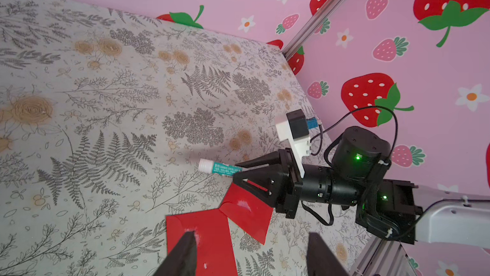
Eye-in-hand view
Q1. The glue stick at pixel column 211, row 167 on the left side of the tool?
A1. Yep.

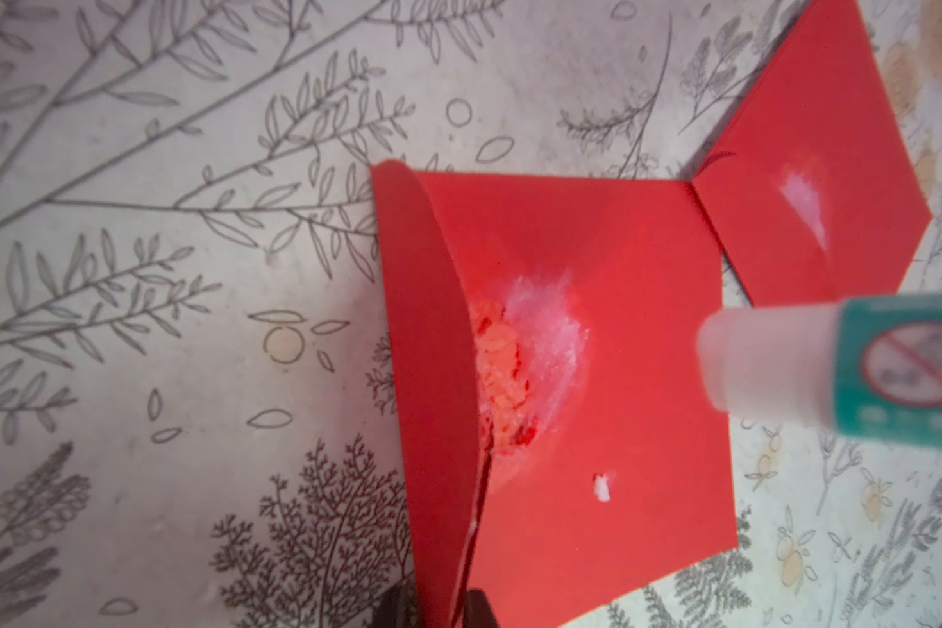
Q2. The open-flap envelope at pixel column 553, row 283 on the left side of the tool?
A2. Nope.

